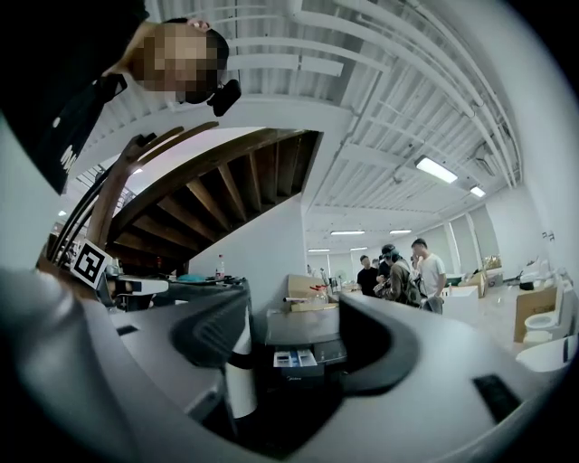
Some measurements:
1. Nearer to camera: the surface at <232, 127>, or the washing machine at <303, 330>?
The washing machine at <303, 330>.
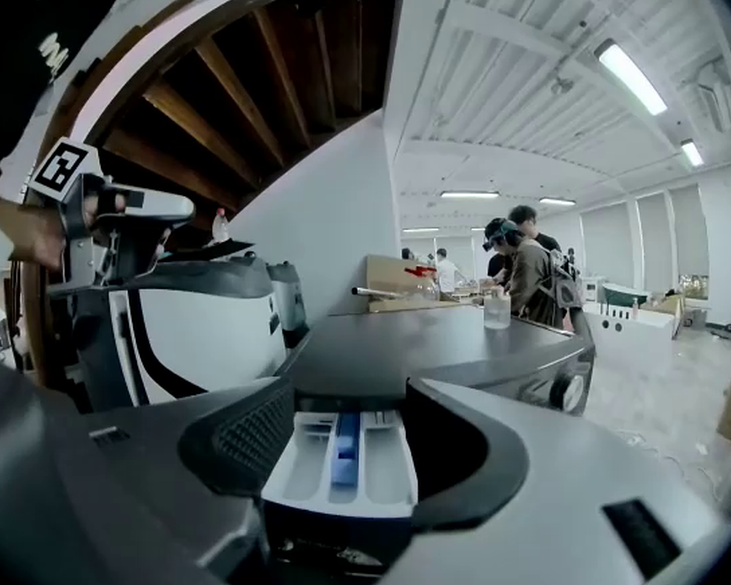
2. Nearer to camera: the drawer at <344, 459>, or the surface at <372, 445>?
The drawer at <344, 459>.
